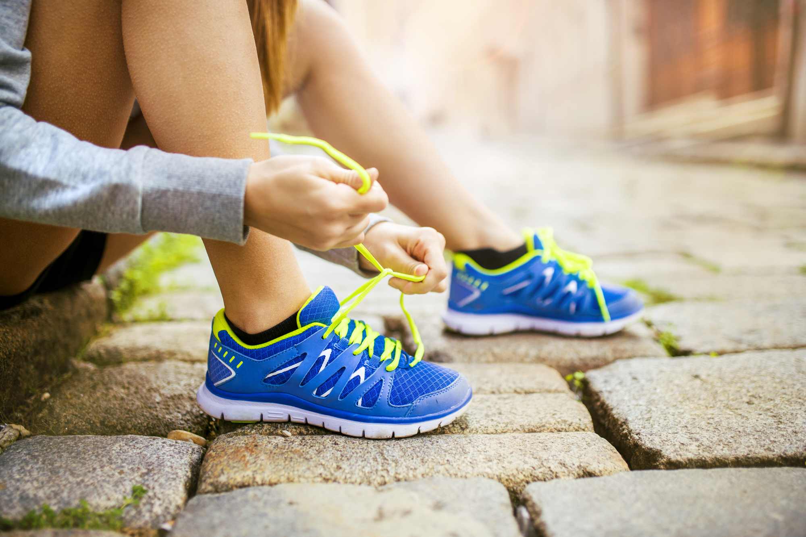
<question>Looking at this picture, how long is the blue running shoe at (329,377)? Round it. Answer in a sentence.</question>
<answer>It comes to about 0.25 m.</answer>
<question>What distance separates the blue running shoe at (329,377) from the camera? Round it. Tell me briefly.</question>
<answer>Looks like 0.73 m.</answer>
